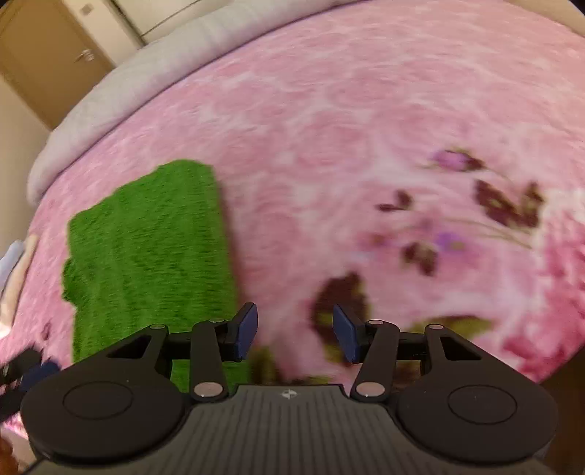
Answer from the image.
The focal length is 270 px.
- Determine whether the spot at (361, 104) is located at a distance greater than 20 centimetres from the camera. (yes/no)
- yes
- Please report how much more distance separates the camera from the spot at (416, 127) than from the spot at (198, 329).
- 13.9 centimetres
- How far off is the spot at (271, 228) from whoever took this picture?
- 23.6 centimetres
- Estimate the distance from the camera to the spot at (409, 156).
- 21.9 centimetres
